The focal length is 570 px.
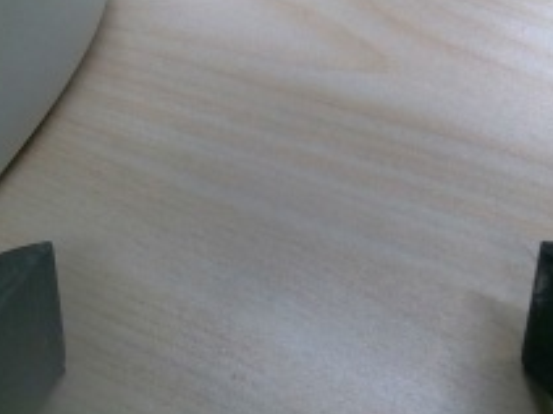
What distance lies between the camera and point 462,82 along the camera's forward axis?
141mm

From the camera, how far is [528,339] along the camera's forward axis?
10.3cm

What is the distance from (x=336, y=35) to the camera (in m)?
0.147

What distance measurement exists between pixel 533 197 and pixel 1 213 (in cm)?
11.4

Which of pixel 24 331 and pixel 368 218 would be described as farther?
pixel 368 218

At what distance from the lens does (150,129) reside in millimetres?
130

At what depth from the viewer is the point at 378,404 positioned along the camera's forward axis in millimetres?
103

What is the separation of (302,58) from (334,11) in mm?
19

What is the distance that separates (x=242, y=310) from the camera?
111 millimetres

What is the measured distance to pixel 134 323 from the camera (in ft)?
0.355

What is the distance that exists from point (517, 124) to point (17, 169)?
0.114 meters

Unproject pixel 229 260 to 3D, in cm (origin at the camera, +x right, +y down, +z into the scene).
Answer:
(-1.0, 1.1, 11.5)

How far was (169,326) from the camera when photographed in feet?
0.355

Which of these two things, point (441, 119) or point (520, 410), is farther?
point (441, 119)

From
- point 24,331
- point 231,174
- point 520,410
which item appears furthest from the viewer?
point 231,174

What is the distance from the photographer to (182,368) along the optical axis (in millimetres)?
105

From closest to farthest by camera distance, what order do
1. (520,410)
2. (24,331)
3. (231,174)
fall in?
1. (24,331)
2. (520,410)
3. (231,174)

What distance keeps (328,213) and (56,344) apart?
0.197 ft

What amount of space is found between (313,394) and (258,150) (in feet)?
0.177

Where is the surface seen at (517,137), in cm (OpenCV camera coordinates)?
(5.4, -1.6, 13.3)

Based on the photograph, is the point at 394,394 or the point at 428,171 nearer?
the point at 394,394

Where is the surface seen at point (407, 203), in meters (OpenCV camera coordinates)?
(0.028, -0.001, 0.124)

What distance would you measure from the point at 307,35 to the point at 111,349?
90 millimetres
